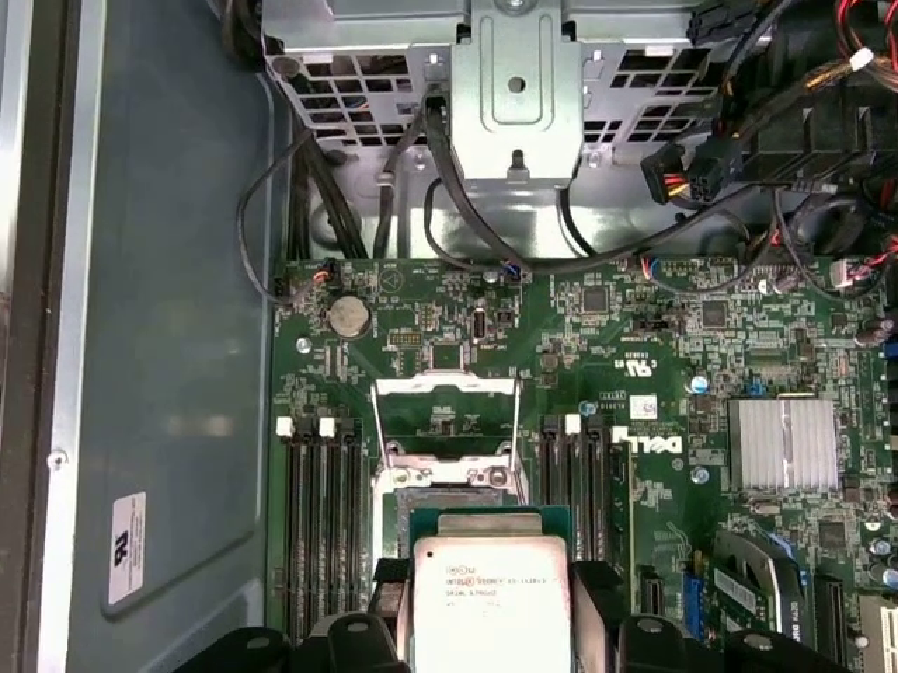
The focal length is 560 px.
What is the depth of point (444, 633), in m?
0.144
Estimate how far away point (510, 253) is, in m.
0.245
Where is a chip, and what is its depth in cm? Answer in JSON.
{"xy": [594, 295], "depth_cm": 27.7}
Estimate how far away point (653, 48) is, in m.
0.208
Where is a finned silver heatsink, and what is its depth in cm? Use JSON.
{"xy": [780, 438], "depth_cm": 25.6}
